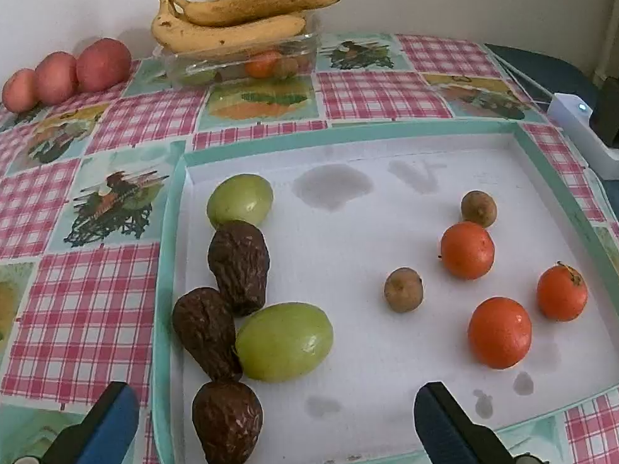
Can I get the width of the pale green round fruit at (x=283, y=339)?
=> 4.9 centimetres
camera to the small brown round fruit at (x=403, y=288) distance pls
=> 20.9 centimetres
